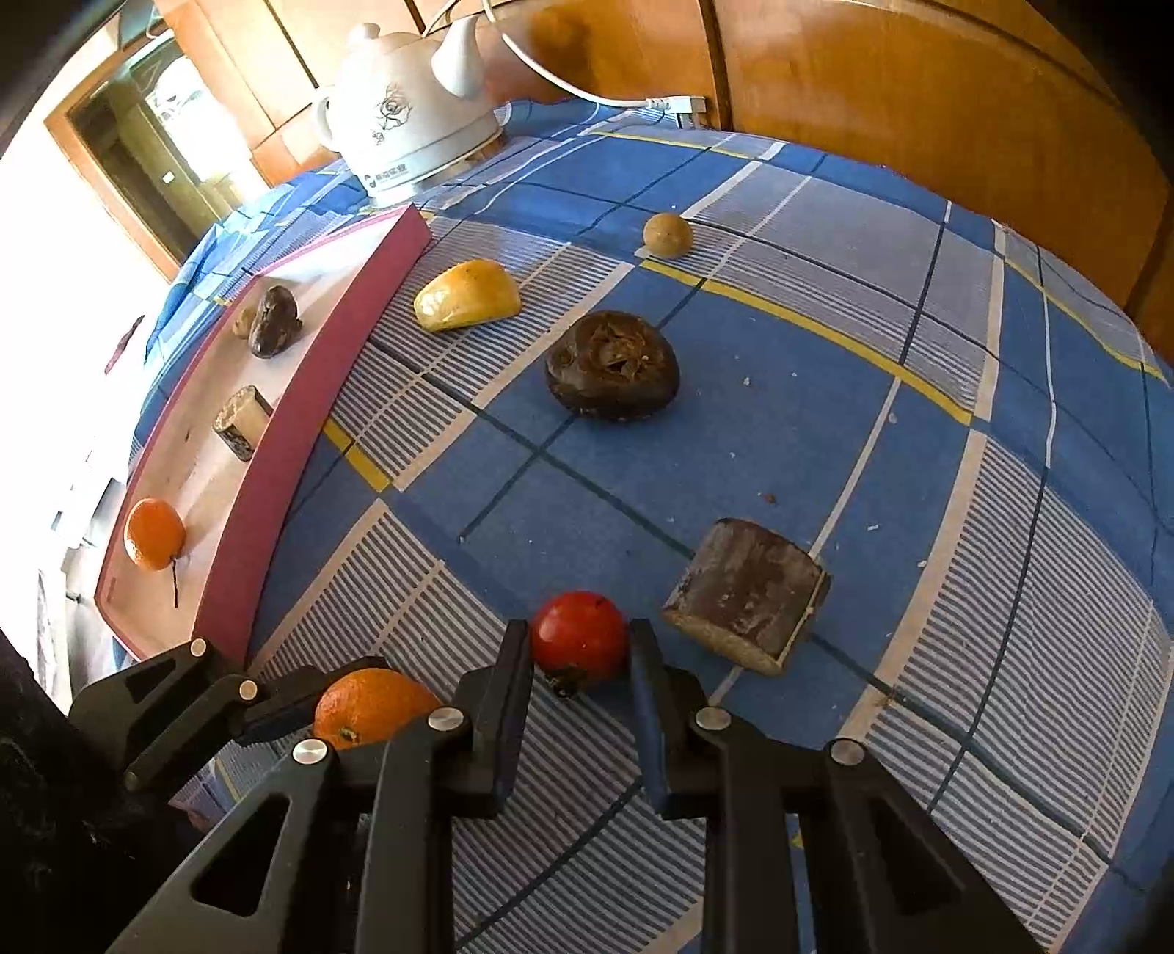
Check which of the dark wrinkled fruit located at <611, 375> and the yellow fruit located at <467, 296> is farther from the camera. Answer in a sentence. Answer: Of the dark wrinkled fruit located at <611, 375> and the yellow fruit located at <467, 296>, the one with the larger depth is the yellow fruit.
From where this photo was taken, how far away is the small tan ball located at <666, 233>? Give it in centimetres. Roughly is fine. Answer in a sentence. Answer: The distance between the lens and the small tan ball located at <666, 233> is 18 centimetres.
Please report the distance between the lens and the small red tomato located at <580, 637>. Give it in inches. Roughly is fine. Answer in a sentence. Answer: From the lens, the small red tomato located at <580, 637> is about 4 inches away.
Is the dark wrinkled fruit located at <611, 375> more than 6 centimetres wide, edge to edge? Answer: no
